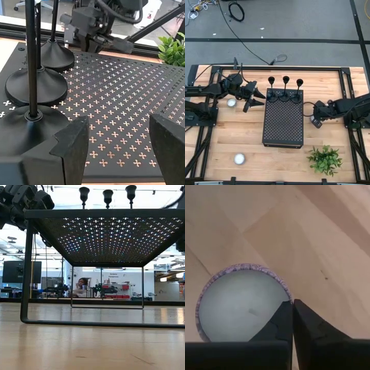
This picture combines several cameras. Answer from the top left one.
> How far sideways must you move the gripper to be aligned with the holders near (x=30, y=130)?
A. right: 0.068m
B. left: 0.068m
B.
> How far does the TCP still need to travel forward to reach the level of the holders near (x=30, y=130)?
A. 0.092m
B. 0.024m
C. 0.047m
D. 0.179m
B.
